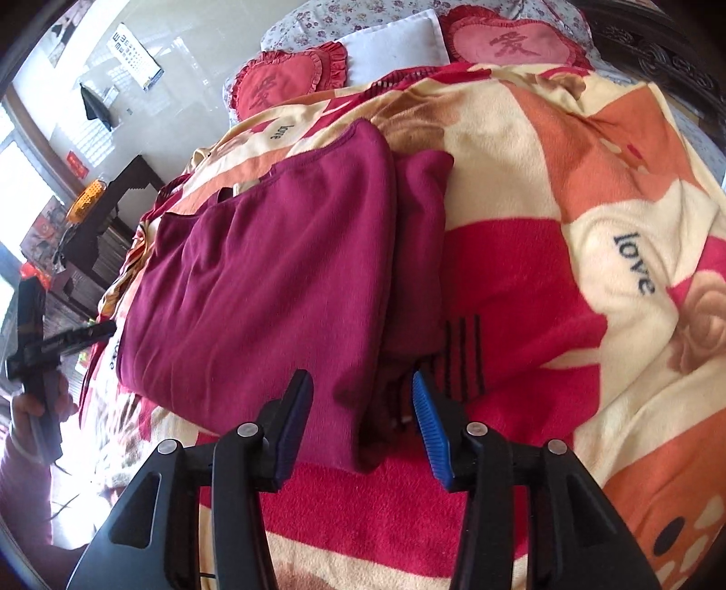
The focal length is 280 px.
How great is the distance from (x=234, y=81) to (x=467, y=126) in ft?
3.125

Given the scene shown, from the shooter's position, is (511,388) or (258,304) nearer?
(511,388)

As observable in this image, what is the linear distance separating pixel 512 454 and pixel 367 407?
0.076 m

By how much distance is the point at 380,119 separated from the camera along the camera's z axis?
0.222m

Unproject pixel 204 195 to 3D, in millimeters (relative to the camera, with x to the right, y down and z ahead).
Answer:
(-240, -164, 349)

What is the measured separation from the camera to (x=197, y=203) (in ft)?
1.145

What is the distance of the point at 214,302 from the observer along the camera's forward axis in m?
0.204

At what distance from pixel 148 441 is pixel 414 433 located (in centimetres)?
28.3

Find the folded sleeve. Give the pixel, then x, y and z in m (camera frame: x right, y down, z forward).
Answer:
(419, 245), at (0.031, -0.034, 0.153)

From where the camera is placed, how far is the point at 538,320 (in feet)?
0.446

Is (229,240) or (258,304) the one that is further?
(229,240)

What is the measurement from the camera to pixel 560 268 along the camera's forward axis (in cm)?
15.1

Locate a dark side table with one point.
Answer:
(113,199)

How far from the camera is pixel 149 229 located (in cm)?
43.2

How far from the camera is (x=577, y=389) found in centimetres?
11.1

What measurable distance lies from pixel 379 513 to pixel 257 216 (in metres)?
0.241

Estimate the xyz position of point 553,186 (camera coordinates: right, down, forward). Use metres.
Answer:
(0.153, -0.096, 0.173)

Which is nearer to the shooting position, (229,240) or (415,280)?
(415,280)

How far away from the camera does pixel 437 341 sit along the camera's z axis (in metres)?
0.143
